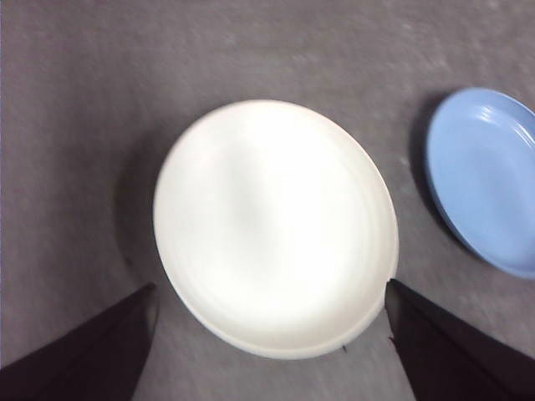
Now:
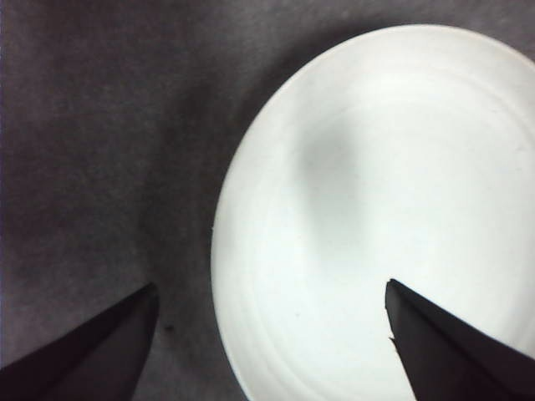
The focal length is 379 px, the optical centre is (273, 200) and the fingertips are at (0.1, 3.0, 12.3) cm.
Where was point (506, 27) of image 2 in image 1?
[328, 109]
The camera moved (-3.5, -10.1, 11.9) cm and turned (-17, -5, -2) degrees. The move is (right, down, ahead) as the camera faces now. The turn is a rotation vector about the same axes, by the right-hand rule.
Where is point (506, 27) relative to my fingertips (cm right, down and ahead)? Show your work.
Match in image 1: (328, 109)
Lens distortion: small
Without the rotation = (328, 109) rotated by (17, 5, 2) degrees = (378, -23)
Disparity in x = 378 - 506 = -128 px
Pixels from centre = 378 - 273 = 105 px
Depth = (focal length × move right - pixels from centre × move ahead) / disparity = (379 × (-3.5) - 105 × 11.9) / (-128) = (-1326.5 - 1249.5) / (-128) = -2576 / (-128) = 20.1 cm
Right of the camera = (x - centre x) × depth / focal length = (506 - 273) × 20.1 / 379 = 12.4 cm
Down from the camera = (y - centre y) × depth / focal length = (27 - 200) × 20.1 / 379 = -9.2 cm
From the fingertips = (right, down, depth) - fingertips = (12.4, -9.2, 20.1) - (0.1, 3.0, 12.3) = (12.3, -12.2, 7.8) cm
Between the fingers? no
